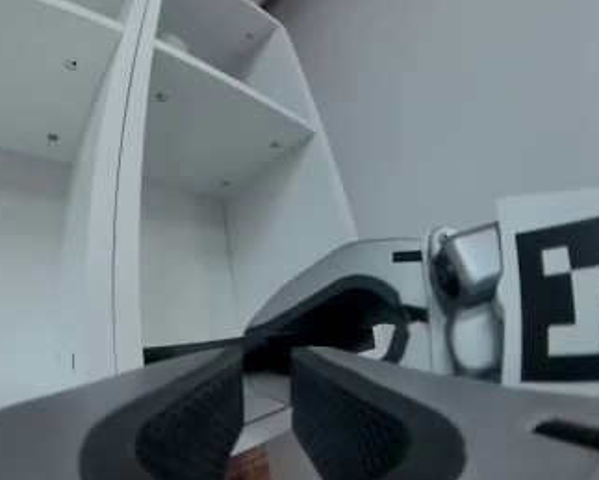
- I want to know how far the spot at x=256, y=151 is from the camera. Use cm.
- 41.4 centimeters
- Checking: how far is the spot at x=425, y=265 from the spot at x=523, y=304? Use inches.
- 2.0 inches
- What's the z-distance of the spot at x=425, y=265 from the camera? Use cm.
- 13.1 centimeters
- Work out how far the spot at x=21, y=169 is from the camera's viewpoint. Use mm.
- 267 millimeters
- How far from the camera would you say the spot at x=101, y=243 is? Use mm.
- 133 millimeters
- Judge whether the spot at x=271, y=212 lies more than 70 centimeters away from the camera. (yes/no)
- no
